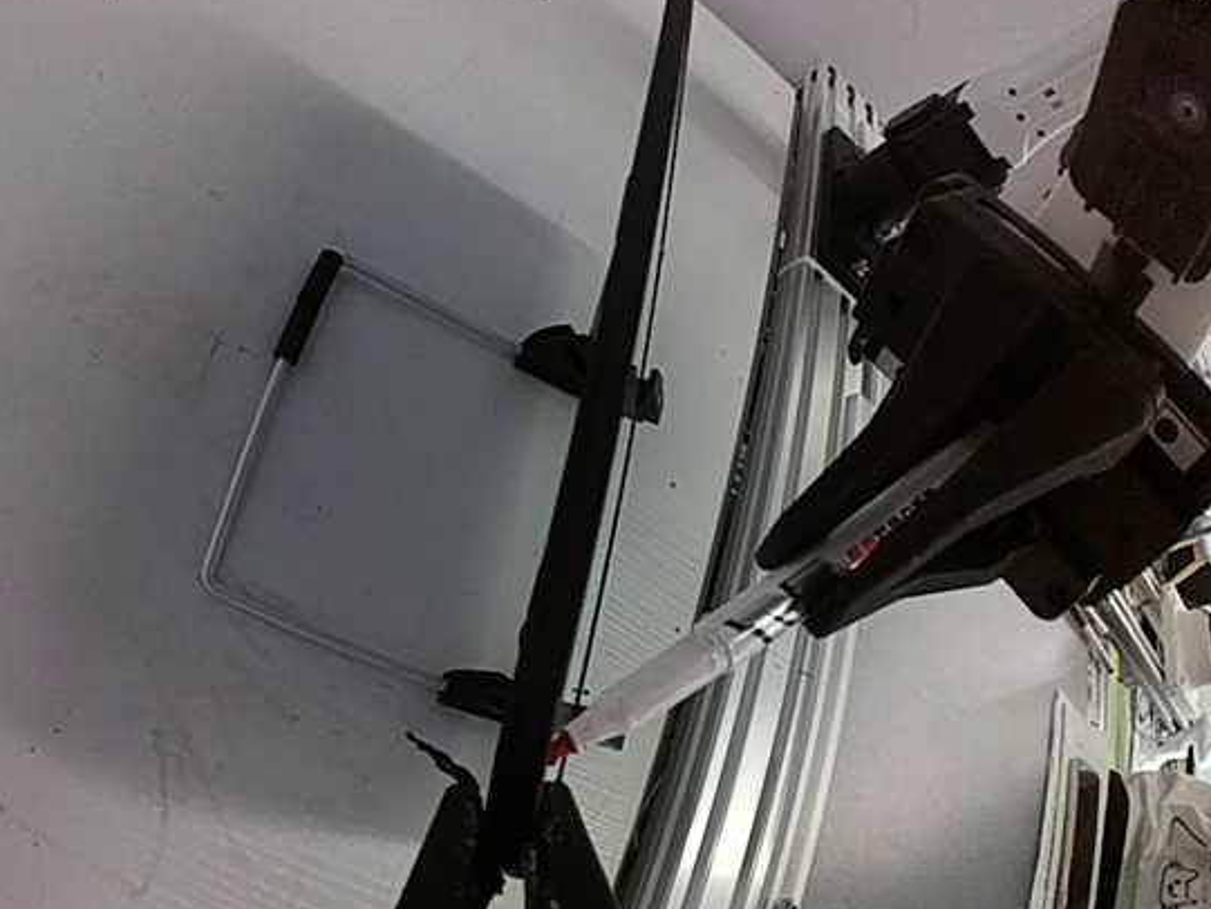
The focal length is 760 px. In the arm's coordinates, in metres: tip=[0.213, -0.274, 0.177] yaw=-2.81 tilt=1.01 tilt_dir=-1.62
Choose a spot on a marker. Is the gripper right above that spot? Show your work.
Marker: at (744, 625)
Where the gripper would land: (254, 775)
Error right in the image ≈ 0.037 m
Error up in the image ≈ 0.027 m
Image right, in the arm's axes = (cos(yaw), sin(yaw)) = (cos(-2.81), sin(-2.81)) = (-0.946, -0.326)
Image up, in the arm's axes = (-sin(yaw), cos(yaw)) = (0.326, -0.946)
Move = error right × image right + error up × image up = 0.037 × (-0.946, -0.326) + 0.027 × (0.326, -0.946) = (-0.026, -0.038) m
Goal = tip + move = (0.213, -0.274) + (-0.026, -0.038) = (0.187, -0.312) m
Length of the move = √((-0.026)² + (-0.038)²) = 0.046 m
Lined up (within 0.02 m)? 0.046 ≥ 0.02, so no
